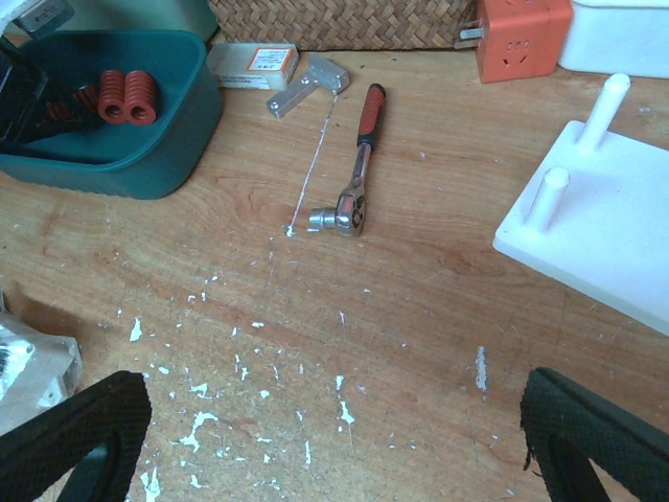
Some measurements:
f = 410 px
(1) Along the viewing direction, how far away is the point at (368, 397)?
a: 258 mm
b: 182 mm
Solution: a: 258 mm
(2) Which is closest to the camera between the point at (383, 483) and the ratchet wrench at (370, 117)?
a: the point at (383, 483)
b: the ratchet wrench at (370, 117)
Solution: a: the point at (383, 483)
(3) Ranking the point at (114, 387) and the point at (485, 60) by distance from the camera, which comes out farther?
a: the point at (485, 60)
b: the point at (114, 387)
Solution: a: the point at (485, 60)
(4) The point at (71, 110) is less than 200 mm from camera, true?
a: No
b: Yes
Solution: a: No
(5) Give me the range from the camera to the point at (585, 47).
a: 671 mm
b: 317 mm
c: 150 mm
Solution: b: 317 mm
